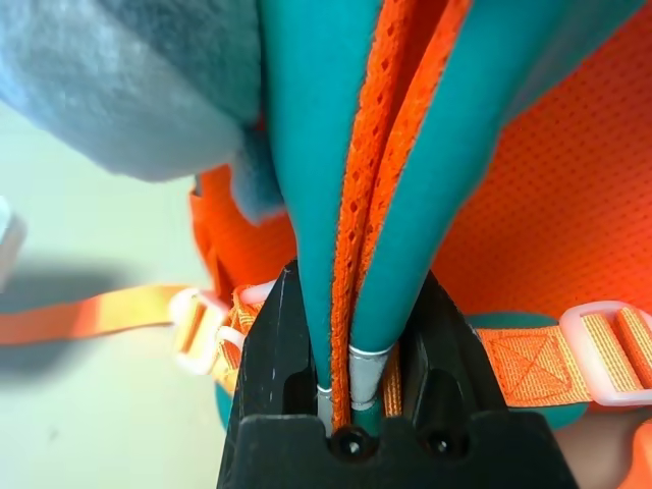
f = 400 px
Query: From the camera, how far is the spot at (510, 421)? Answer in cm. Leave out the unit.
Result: 6.5
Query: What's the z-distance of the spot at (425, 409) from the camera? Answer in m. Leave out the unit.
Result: 0.081
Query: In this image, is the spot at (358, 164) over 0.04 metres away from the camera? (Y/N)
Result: Y.
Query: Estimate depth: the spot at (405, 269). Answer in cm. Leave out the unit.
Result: 7.0
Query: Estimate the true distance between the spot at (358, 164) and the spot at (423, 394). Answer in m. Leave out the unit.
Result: 0.048
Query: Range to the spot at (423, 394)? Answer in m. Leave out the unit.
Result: 0.080
